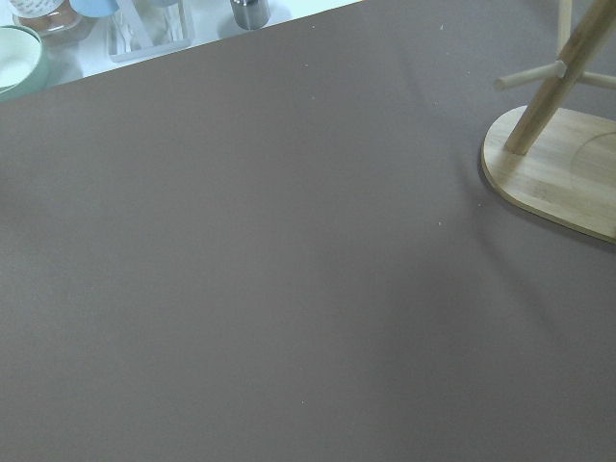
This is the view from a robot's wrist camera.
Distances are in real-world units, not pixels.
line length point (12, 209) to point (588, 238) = 625 mm
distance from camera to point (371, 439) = 395 mm
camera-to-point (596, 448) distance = 380 mm
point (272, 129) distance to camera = 523 mm
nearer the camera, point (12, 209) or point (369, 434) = point (369, 434)
